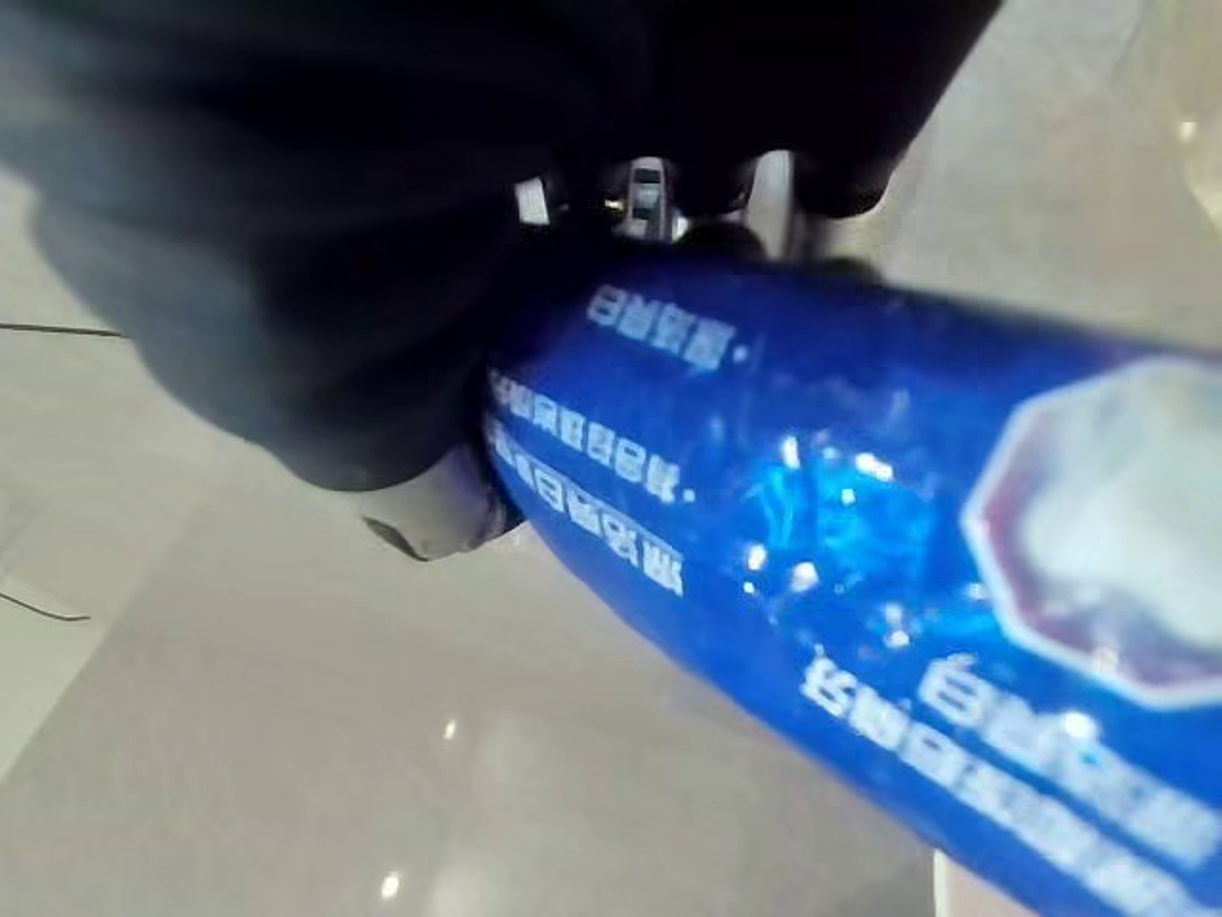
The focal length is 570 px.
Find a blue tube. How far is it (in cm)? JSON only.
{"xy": [913, 520], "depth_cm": 4.8}
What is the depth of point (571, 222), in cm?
7.8
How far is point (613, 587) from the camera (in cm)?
7.1
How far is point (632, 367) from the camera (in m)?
0.06
